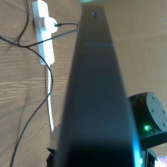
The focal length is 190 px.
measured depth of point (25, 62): 562 millimeters.
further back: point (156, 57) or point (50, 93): Point (156, 57).
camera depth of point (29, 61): 583 millimeters.
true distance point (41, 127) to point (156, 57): 644 millimeters.
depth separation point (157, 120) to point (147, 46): 710 millimeters.
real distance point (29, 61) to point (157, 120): 446 millimeters.
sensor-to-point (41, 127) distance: 629 millimeters.
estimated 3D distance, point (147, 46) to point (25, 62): 634 millimeters.
